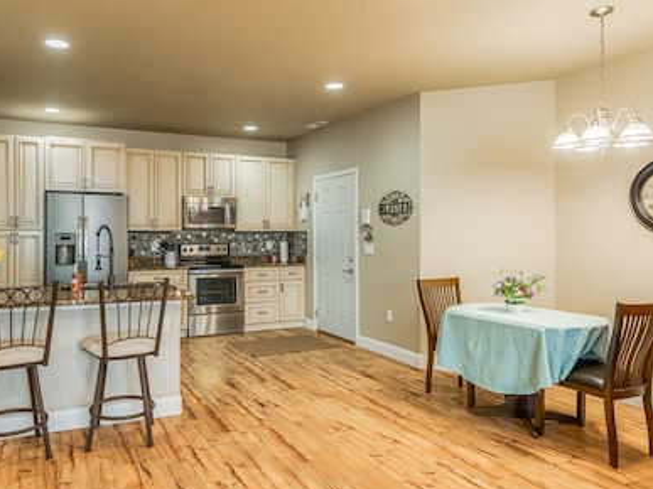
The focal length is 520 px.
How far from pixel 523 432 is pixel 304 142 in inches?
185

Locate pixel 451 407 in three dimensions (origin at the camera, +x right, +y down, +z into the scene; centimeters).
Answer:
(92, 123, 418)

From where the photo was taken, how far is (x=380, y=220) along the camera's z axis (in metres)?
5.67

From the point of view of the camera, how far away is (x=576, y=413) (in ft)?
13.4

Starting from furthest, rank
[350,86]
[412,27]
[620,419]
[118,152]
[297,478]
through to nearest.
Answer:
[118,152] > [350,86] > [620,419] > [412,27] > [297,478]

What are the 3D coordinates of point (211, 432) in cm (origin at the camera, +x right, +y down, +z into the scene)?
(-78, 124, 345)

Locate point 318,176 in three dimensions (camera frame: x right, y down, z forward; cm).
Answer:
(-14, -92, 686)

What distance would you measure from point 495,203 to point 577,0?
85.3 inches

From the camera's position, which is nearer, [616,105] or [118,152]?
[616,105]

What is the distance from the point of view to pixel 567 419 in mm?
3915

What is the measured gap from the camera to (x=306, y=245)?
7.30 meters

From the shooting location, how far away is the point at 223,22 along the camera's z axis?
3215 millimetres

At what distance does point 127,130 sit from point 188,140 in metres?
0.84

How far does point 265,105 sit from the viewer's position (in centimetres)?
542

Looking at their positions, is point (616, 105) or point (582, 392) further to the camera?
point (616, 105)

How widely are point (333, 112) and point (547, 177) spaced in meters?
2.30

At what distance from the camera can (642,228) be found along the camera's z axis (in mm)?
4284

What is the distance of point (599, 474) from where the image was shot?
3152 mm

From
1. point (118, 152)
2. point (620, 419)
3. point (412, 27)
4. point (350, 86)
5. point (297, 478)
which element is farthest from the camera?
point (118, 152)

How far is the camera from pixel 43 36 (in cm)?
328

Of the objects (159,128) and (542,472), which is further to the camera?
(159,128)

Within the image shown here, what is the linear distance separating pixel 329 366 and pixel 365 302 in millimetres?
1038

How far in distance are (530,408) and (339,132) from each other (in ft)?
12.4
